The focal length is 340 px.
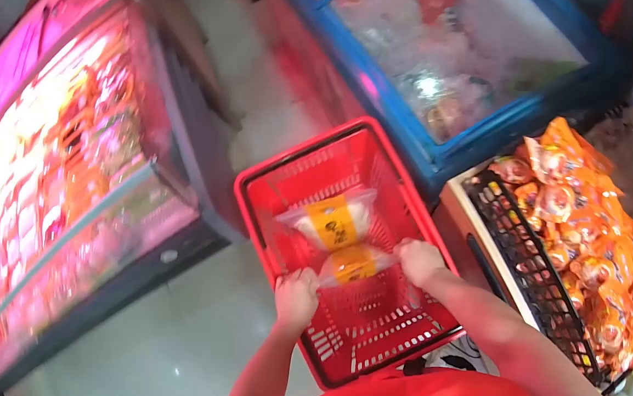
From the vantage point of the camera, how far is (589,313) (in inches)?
13.14

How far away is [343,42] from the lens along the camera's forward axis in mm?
750

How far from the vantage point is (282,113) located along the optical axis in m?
1.49

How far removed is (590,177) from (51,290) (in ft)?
4.17

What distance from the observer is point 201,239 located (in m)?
0.78

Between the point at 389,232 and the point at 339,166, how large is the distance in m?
0.24

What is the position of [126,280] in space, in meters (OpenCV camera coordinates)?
(-0.521, 0.204, 0.789)

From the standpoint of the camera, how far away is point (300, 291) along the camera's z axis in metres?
0.55

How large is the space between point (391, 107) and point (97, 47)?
1.05m

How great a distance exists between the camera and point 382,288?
797mm

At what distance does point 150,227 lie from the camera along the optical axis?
728mm

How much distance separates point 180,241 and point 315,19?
64.7cm

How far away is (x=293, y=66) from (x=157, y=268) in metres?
1.13

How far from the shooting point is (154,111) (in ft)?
2.86

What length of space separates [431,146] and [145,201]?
26.88 inches

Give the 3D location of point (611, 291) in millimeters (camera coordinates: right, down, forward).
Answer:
(381, 111, 299)

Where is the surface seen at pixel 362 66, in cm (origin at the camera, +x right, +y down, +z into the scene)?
(9.7, -30.0, 72.4)

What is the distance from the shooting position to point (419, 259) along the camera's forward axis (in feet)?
1.68
